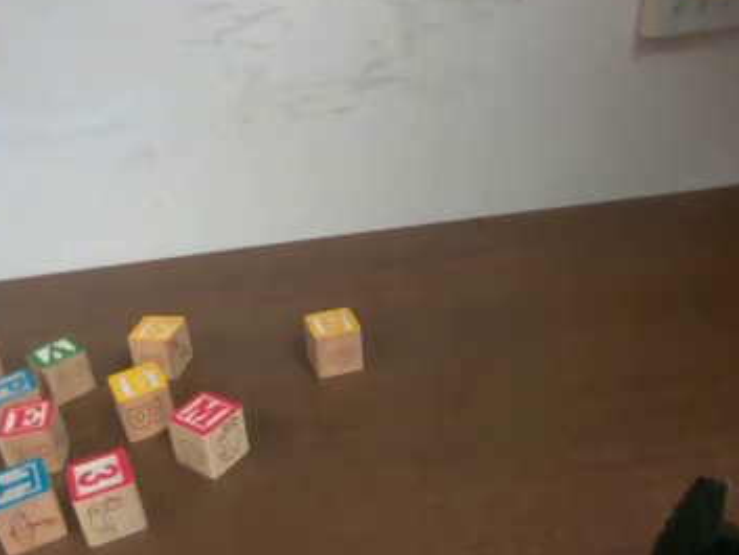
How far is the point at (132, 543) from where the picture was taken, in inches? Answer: 12.2in.
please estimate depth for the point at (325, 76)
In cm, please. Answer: 56.9cm.
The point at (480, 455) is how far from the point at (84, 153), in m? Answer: 0.411m.
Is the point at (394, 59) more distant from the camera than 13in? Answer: Yes.
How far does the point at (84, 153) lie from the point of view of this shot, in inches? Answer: 22.0in.
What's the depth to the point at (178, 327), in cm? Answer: 43.6cm.
